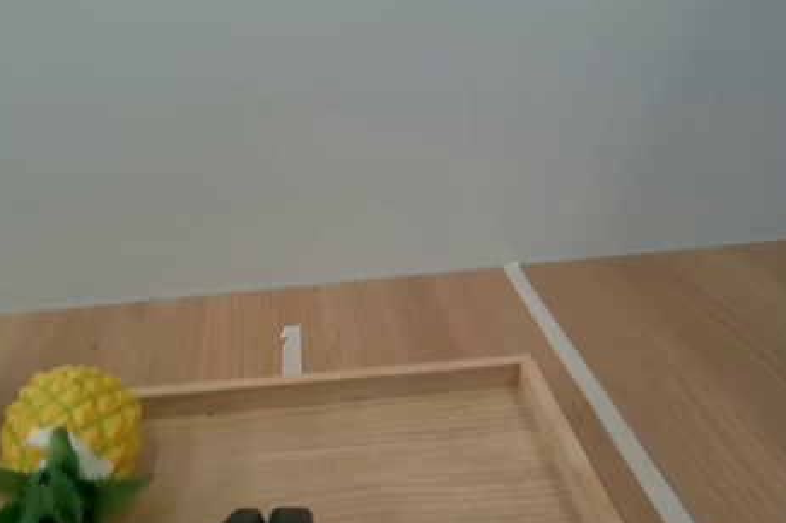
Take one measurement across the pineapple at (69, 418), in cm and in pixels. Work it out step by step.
Actual size ≈ 5.6 cm
Edge pixels: (3, 414), (140, 424)
Size in the image = √((140 - 3)² + (424 - 414)²) = 137 px
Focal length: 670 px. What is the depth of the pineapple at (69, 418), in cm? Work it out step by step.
Distance = focal length × actual size / size in the image = 670 × 5.6 / 137 = 27.4 cm
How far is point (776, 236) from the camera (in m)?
0.497
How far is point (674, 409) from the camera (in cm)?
34.1
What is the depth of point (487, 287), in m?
0.464
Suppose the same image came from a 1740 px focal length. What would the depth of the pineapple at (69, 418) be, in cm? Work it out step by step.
Distance = focal length × actual size / size in the image = 1740 × 5.6 / 137 = 71.1 cm
